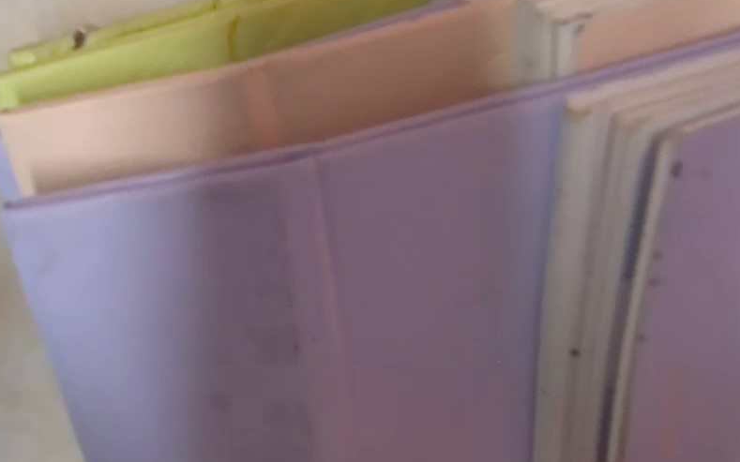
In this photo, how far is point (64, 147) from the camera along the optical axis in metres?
0.081

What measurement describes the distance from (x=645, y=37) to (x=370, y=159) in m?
0.047

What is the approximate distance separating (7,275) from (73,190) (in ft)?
0.171

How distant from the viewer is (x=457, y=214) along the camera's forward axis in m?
0.097

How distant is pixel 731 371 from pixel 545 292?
0.129 feet

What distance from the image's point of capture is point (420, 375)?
107 millimetres

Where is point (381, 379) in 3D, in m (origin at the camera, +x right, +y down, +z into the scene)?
(0.001, 0.022, 0.105)

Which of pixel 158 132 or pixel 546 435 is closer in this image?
pixel 158 132

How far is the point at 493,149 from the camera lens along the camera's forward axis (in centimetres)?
9.5

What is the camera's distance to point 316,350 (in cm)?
9.8

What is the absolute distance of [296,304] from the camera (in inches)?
3.68

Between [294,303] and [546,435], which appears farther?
[546,435]

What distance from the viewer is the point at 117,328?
87 mm

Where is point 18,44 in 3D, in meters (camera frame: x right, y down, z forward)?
(-0.064, -0.032, 0.104)

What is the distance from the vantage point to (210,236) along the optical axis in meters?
0.085

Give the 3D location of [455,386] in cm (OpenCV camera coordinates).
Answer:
(1.3, 2.4, 11.1)

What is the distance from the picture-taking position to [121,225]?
0.081 metres

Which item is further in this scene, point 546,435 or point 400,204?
point 546,435

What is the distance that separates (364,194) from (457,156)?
0.56 inches

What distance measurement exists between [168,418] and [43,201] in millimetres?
37
